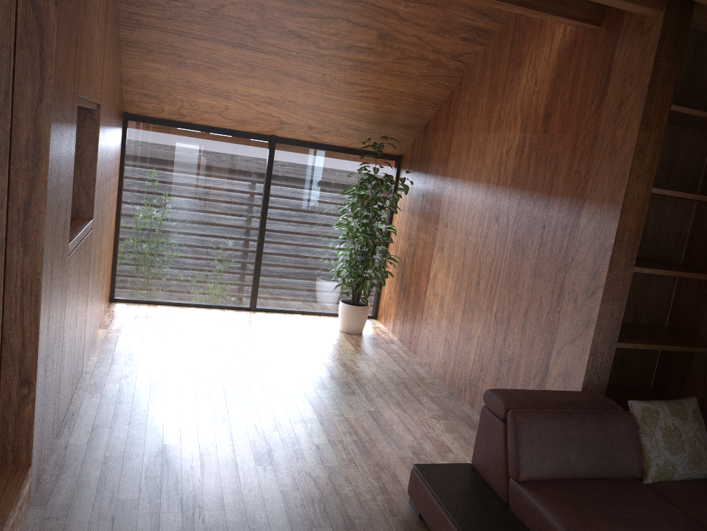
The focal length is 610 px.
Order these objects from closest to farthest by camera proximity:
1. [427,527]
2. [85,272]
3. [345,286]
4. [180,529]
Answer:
1. [180,529]
2. [427,527]
3. [85,272]
4. [345,286]

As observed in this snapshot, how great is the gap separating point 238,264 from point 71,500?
10.3 feet

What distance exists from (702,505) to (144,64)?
4199mm

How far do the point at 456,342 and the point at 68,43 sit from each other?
2.97 meters

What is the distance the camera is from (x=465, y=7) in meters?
3.88

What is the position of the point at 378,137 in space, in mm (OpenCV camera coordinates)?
(125, -1138, 5296)

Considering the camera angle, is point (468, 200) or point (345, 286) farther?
point (345, 286)

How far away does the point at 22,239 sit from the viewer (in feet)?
6.96

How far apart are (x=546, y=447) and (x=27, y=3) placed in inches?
97.4

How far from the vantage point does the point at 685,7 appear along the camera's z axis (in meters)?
2.70

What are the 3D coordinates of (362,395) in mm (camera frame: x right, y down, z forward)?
(-5, 808, 3926)

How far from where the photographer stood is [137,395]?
3422 mm

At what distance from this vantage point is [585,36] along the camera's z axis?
10.5ft

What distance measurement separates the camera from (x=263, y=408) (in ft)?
11.5

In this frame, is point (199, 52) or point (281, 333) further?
point (281, 333)

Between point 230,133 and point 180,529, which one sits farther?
point 230,133

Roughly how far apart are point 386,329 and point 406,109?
6.37ft

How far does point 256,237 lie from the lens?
17.7ft

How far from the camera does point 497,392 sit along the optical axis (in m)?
2.69

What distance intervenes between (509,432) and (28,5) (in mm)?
2339

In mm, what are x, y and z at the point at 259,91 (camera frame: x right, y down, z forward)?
(-787, -1345, 4648)

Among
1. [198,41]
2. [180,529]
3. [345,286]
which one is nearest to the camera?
[180,529]

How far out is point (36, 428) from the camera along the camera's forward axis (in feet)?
7.59
